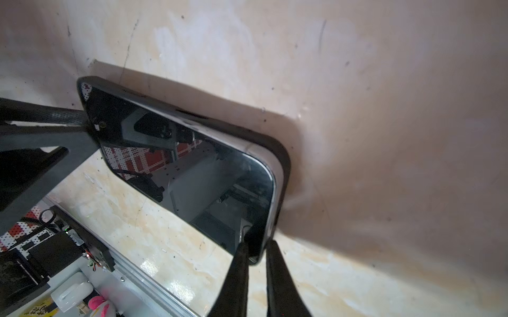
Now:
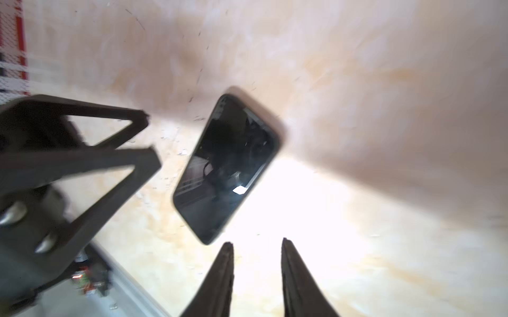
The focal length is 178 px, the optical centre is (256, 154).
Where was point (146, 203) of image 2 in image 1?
[100, 187]
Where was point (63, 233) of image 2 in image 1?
moved
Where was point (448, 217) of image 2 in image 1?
out of view
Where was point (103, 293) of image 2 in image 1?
[112, 268]
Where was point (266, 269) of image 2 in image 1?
hidden
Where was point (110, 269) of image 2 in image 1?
[107, 248]
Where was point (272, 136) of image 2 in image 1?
moved
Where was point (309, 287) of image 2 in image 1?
on the gripper
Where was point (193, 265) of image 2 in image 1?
[165, 248]
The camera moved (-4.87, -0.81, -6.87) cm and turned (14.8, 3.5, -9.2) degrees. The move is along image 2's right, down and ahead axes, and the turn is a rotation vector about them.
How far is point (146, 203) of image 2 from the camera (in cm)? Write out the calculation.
Match in image 1: (100, 187)
Lens distortion: small
With the camera's turn undone = (100, 187) rotated by (-14.8, -3.5, 9.2) degrees = (60, 211)
Parallax in x = 60 − 146 = -86 px
Pixels from centre = 60 − 256 = -196 px
Depth = (focal length × move right − pixels from centre × move ahead) ÷ parallax = (178 × (-4.87) − (-196) × (-6.87)) ÷ (-86) = (-866.86 − 1346.52) ÷ (-86) = -2213.38 ÷ (-86) = 25.7 cm
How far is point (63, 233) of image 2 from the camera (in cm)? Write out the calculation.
Match in image 1: it moved, so can't triangulate
Depth ≈ 9.8 cm
